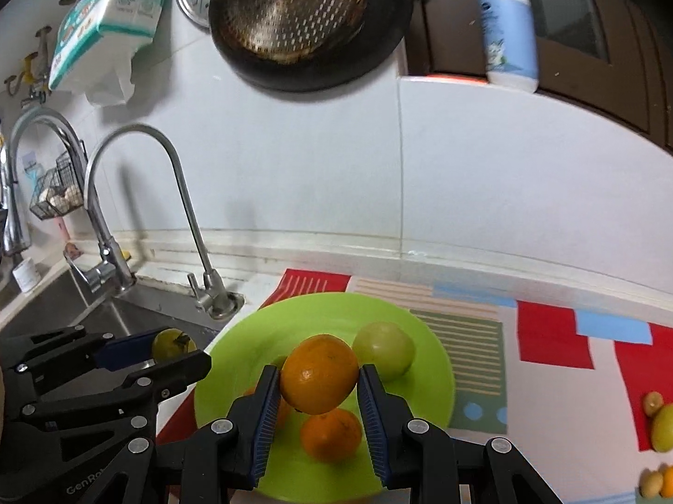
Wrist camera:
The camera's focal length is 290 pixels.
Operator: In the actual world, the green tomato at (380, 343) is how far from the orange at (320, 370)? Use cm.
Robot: Somewhere around 12.6 cm.
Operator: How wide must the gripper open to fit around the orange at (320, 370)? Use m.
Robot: 0.033 m or so.
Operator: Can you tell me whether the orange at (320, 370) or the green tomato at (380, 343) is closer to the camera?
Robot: The orange.
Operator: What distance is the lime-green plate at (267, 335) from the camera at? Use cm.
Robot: Somewhere near 28.9 cm.
